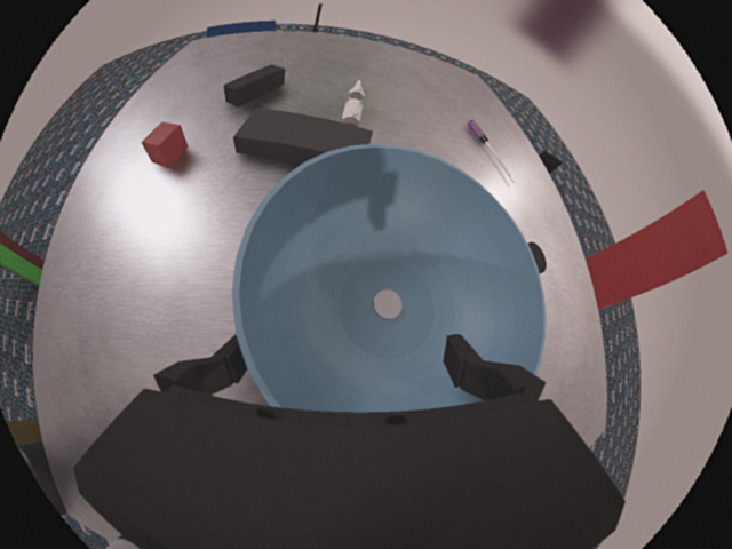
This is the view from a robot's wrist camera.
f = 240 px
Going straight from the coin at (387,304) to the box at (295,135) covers 15.3 cm.
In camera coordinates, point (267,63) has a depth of 24.0 cm.
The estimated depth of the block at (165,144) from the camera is 13.3 cm.
